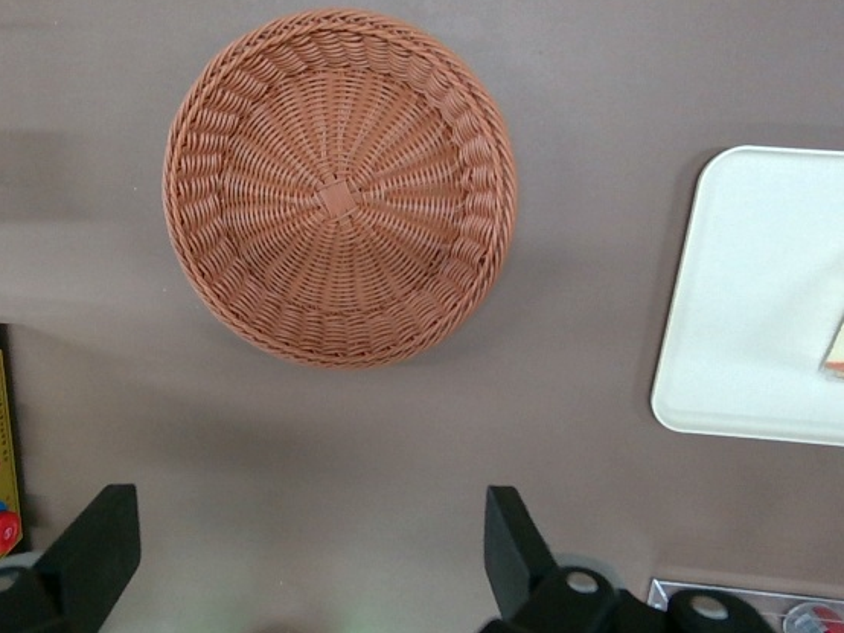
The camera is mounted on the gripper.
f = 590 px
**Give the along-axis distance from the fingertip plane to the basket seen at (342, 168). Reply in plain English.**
Moving straight along its axis, the tool tip reaches the level of the basket after 38 cm.

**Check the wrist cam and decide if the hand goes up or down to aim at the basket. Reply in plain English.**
In image space, the end effector points at the basket after moving up.

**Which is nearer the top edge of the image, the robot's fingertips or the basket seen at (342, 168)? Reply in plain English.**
The basket seen at (342, 168) is nearer the top of the image than the robot's fingertips.

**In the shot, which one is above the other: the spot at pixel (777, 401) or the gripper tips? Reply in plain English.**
In the shot, the spot at pixel (777, 401) is above the gripper tips.

